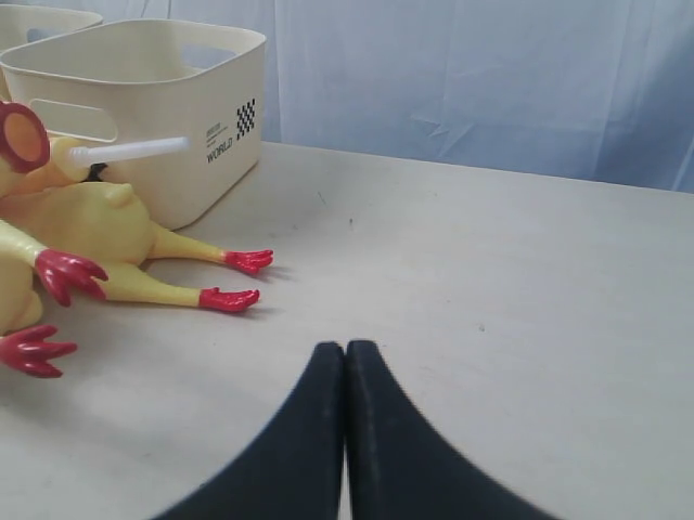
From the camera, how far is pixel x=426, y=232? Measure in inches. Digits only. 20.6
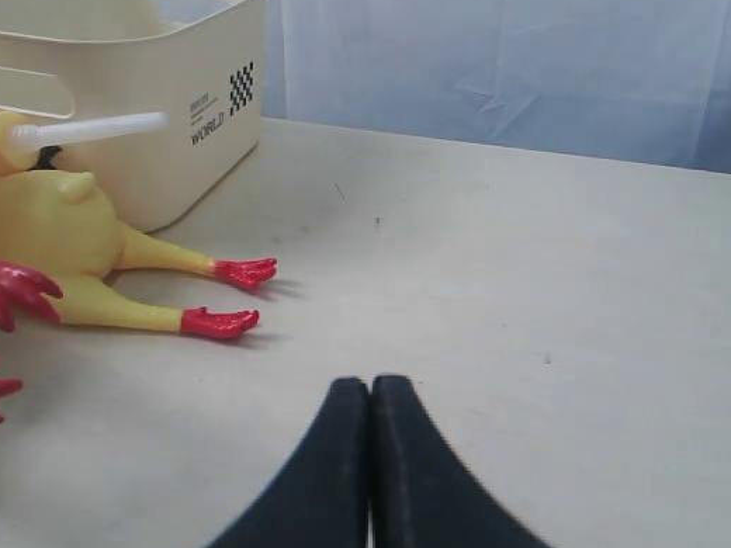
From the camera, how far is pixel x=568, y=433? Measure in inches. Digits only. 14.3
